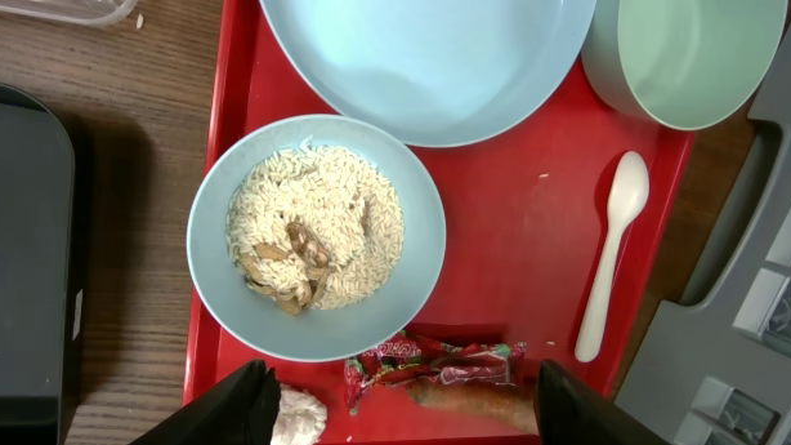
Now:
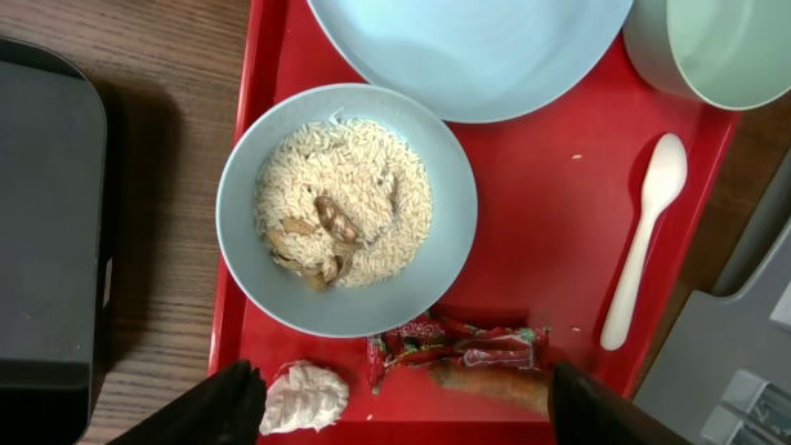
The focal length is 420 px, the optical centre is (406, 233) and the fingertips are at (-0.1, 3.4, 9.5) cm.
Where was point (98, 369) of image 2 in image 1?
[68, 403]
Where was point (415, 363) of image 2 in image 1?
[392, 382]
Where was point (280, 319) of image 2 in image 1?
[253, 345]
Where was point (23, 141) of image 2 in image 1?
out of view
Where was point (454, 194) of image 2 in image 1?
[423, 216]
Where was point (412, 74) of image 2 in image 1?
[380, 102]
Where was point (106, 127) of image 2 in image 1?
[73, 158]
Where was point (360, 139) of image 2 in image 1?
[331, 165]
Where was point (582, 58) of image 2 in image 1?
[543, 83]
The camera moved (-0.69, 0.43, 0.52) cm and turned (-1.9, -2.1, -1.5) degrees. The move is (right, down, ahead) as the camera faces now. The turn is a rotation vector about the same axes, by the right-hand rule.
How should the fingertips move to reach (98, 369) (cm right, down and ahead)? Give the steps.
Match in image 1: (68, 403)
Lens distortion: small
With the camera's turn undone = (68, 403) rotated by (1.9, 2.1, 1.5) degrees = (93, 374)
Parallax in x = 93 − 98 = -5 px, too small to triangulate
Depth ≈ 20.7 cm
Right of the camera ≈ -15.4 cm
Down from the camera ≈ 6.8 cm
Offset = (right, down, depth) − fingertips = (-15.4, 6.8, 20.7) − (-0.1, 3.4, 9.5) = (-15.3, 3.4, 11.2) cm
Is that point where the fingertips would close? no
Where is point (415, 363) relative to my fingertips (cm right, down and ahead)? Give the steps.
Match in image 1: (392, 382)
Lens distortion: small
With the camera's turn undone = (392, 382) rotated by (1.9, 2.1, 1.5) degrees = (404, 366)
Parallax in x = 404 − 415 = -11 px
Pixels from centre = 404 − 406 = -2 px
Depth = (focal length × move right − pixels from centre × move ahead) / parallax = (420 × (-0.69) − (-2) × 0.52) / (-11) = (-289.8 − (-1.04)) / (-11) = -288.76 / (-11) = 26.3 cm
Right of the camera = (x − centre x) × depth / focal length = (415 − 406) × 26.3 / 420 = 0.6 cm
Down from the camera = (y − centre y) × depth / focal length = (363 − 233) × 26.3 / 420 = 8.1 cm
Offset = (right, down, depth) − fingertips = (0.6, 8.1, 26.3) − (-0.1, 3.4, 9.5) = (0.7, 4.7, 16.8) cm
Is that point where the fingertips would close? no
